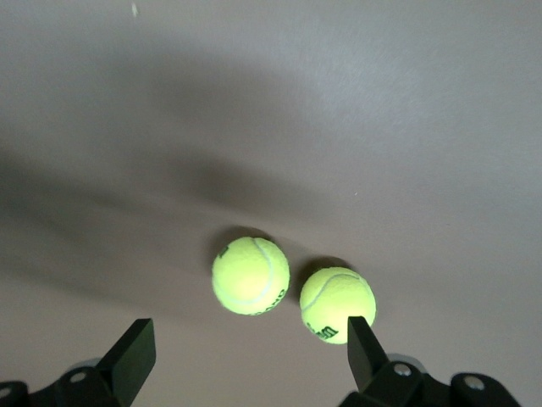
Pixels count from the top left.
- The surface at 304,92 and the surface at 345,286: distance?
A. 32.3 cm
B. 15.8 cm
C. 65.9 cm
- B
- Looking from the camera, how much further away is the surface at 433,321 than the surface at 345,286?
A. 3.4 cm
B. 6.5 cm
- B
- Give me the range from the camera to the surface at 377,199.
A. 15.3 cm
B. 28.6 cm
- B
